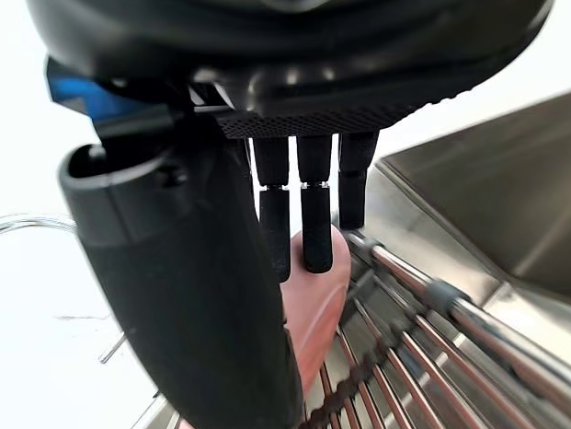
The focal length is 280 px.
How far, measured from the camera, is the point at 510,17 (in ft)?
0.141

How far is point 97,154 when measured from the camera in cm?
5.1

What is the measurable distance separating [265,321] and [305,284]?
72 mm

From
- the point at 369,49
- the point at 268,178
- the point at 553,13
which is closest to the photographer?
the point at 369,49

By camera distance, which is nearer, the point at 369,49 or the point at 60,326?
the point at 369,49

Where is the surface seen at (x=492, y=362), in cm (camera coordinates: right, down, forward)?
(6.4, 4.5, 8.3)

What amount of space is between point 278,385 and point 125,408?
1.789 ft

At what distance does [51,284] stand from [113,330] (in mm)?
124

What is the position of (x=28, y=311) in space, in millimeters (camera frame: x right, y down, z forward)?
(-419, 158, 451)

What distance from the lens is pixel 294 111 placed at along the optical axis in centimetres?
6.1

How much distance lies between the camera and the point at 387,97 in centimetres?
5.6

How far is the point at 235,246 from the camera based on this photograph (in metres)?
0.059

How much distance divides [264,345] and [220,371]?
12 millimetres

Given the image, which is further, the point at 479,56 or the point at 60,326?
the point at 60,326

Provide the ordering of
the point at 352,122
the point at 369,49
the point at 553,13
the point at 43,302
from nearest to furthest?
the point at 369,49
the point at 352,122
the point at 553,13
the point at 43,302

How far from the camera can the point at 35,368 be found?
457 millimetres

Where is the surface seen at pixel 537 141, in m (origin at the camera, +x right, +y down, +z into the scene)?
(0.122, -0.035, 0.131)

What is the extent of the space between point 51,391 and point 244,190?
2.064 ft

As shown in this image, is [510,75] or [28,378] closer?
[510,75]

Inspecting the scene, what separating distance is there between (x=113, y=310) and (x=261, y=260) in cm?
3.1

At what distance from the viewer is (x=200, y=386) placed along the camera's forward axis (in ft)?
0.200

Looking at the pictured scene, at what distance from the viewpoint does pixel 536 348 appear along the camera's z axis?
0.234 feet

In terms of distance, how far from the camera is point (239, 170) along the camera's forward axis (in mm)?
64
